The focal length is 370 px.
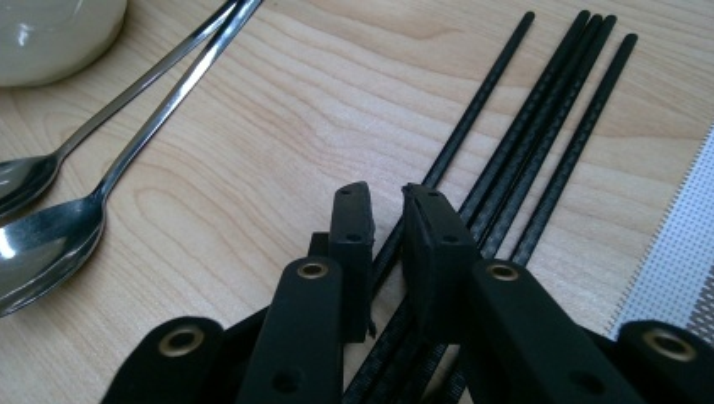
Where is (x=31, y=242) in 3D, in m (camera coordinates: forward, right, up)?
(0.116, -0.104, -0.013)

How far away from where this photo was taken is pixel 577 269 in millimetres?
105

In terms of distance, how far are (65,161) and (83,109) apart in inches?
1.03

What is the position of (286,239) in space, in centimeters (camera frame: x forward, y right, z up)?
(11.9, -2.3, -1.2)

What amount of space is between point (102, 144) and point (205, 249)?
6.9 centimetres

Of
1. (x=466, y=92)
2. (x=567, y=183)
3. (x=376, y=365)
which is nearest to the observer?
(x=376, y=365)

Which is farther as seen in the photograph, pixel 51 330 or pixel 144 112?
pixel 144 112

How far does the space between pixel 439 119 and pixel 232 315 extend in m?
0.096

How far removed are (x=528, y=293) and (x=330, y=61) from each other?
12.2 centimetres

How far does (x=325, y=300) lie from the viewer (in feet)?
0.205

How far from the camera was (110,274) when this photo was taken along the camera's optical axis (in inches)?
4.72

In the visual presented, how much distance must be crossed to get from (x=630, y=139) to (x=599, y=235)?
0.126 feet

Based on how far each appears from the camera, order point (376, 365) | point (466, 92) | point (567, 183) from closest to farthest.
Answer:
point (376, 365)
point (567, 183)
point (466, 92)

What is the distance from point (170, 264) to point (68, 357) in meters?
0.038

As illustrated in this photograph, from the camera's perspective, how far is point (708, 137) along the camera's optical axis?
11.9 centimetres

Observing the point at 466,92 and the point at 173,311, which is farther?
the point at 466,92

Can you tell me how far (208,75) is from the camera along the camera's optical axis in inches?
6.13

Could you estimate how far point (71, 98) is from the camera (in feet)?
0.518

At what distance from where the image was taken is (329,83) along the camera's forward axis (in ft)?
0.480

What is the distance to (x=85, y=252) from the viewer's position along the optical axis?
0.118 metres

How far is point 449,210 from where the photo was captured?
0.280 ft

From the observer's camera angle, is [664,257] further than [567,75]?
No

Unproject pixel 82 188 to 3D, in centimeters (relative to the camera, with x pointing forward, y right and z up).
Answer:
(13.6, -10.3, 0.5)
